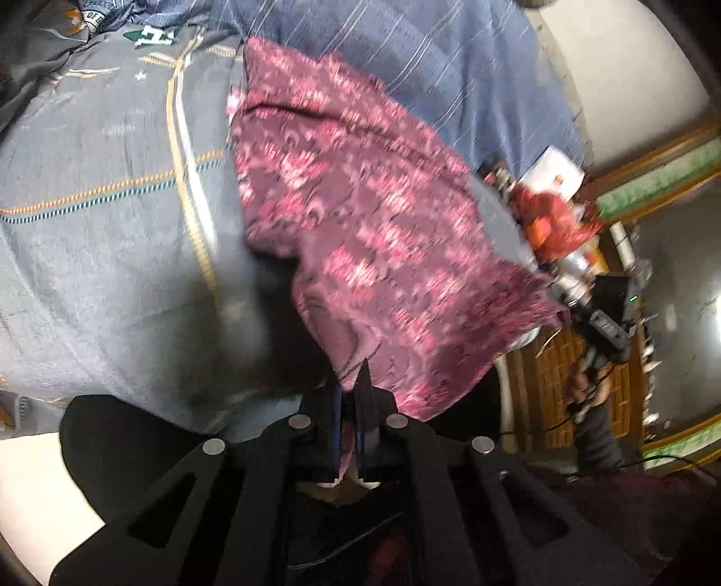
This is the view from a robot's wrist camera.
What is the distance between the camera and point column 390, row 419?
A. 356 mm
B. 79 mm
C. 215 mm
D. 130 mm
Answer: B
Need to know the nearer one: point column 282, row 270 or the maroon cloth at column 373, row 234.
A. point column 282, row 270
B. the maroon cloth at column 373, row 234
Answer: A
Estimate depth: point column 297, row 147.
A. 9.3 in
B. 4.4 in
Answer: A
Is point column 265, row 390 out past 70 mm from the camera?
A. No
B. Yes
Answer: B
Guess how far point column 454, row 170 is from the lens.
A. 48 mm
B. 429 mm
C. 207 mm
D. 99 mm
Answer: B
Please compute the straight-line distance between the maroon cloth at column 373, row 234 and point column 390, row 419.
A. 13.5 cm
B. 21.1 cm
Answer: B
